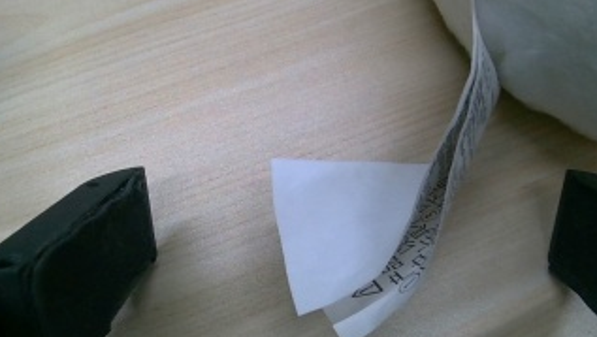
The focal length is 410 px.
What distance separates the spot at pixel (528, 290) from the camera? A rough figure will do. Answer in a sentence.
The scene depth at the spot at pixel (528, 290) is 0.09 m.

Camera distance of the spot at pixel (272, 48)? A rough figure will do. Answer in a sentence.
The scene depth at the spot at pixel (272, 48) is 0.12 m.

What depth would a depth sensor at the camera report for the spot at pixel (183, 102)? A rough figure will do. Answer in a sentence.
The distance from the camera to the spot at pixel (183, 102) is 0.12 m.

Tell me how far into the scene the spot at pixel (85, 157) sits, measured from the camera. A rough figure will do. Answer in a sentence.
In camera coordinates, the spot at pixel (85, 157) has a depth of 0.11 m.

Next, the distance between the spot at pixel (341, 123) and the spot at pixel (321, 153). A rough figure will do. Answer in a sentence.
In the real scene, the spot at pixel (341, 123) and the spot at pixel (321, 153) are separated by 0.01 m, point to point.

The spot at pixel (341, 123) — depth? A rough figure will do. Answer in a sentence.
The z-distance from the camera to the spot at pixel (341, 123) is 0.11 m.

In this picture, how far from the camera is the spot at pixel (321, 153)? A rough figure will do. Answer in a sentence.
Along the camera's viewing axis, the spot at pixel (321, 153) is 0.11 m out.

